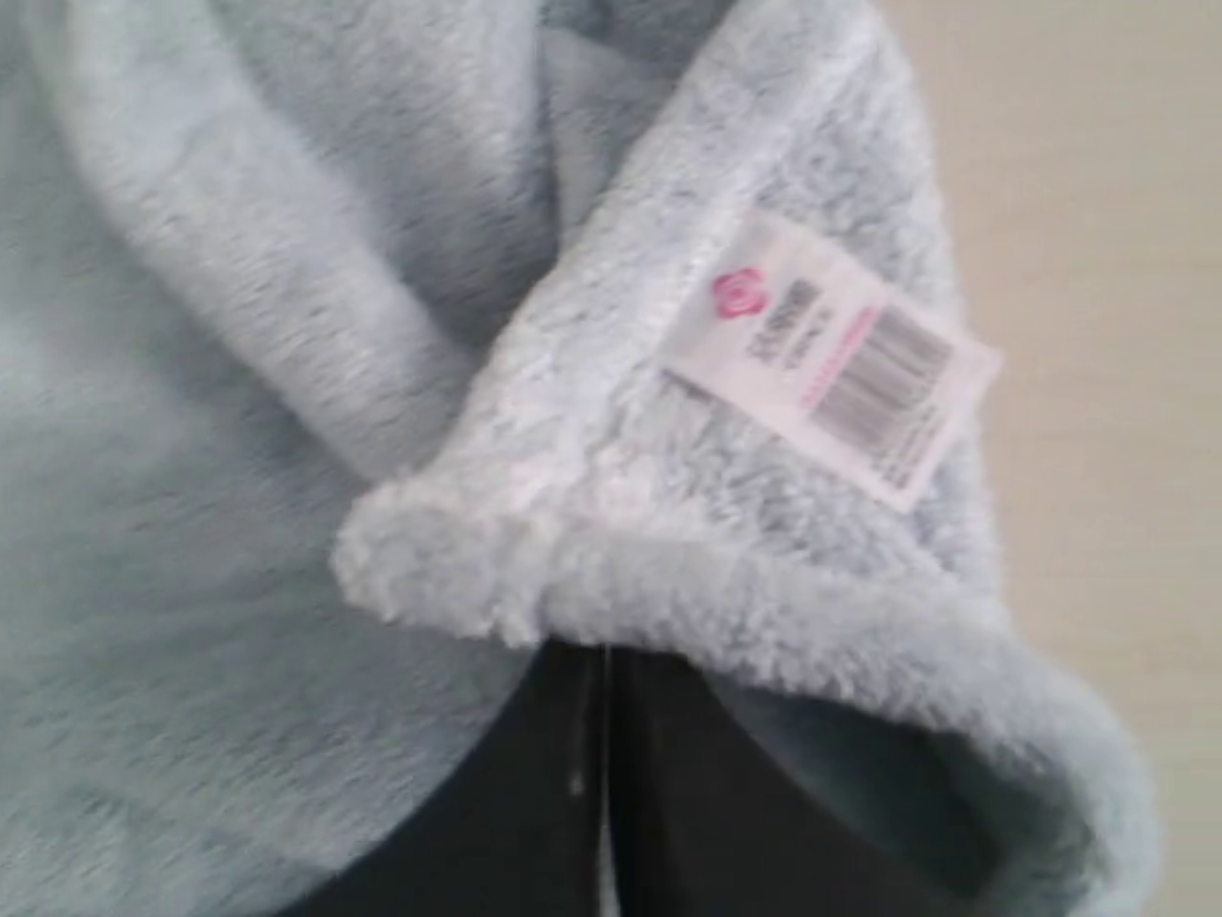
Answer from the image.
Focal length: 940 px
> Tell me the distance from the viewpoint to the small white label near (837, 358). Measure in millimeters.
about 142 millimeters
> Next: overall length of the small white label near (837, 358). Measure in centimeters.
about 4.3 centimeters
